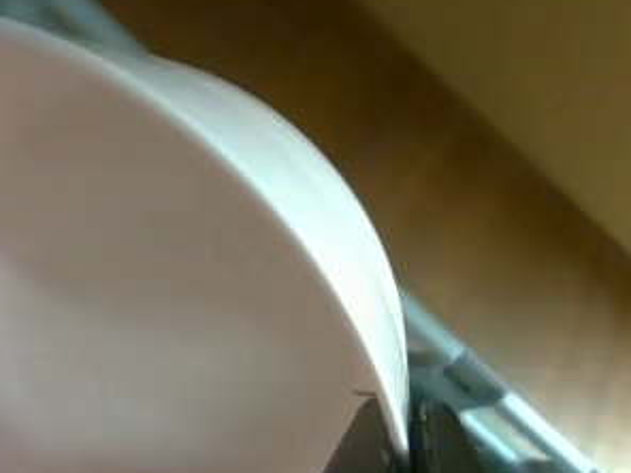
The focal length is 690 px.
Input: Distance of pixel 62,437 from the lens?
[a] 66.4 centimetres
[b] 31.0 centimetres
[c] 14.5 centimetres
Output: c
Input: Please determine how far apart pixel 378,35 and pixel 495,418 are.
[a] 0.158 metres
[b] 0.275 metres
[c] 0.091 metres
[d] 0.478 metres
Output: b
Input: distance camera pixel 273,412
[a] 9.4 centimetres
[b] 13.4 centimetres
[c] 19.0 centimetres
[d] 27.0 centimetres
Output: b
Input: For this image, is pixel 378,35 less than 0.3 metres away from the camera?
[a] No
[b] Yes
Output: a
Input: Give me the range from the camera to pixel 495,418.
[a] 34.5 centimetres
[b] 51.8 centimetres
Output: a
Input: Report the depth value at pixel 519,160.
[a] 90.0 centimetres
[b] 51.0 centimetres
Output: b
